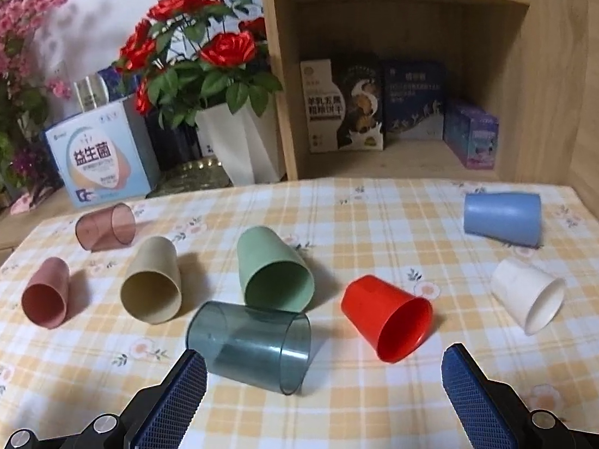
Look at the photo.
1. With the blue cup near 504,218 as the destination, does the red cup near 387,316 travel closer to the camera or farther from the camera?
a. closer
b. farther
b
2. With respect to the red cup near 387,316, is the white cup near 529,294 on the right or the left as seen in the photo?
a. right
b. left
a
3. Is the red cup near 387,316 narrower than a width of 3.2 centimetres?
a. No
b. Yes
a
